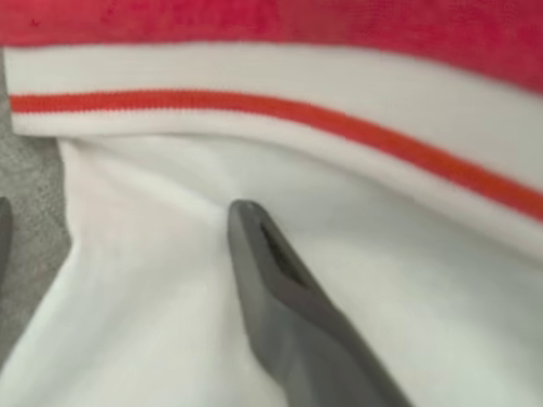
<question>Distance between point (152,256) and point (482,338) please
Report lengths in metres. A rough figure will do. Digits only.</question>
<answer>0.06</answer>
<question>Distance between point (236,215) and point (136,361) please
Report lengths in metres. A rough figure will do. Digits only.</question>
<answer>0.03</answer>
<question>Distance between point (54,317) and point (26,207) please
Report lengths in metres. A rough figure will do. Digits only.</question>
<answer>0.02</answer>
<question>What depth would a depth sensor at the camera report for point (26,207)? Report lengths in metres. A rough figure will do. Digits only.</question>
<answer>0.09</answer>
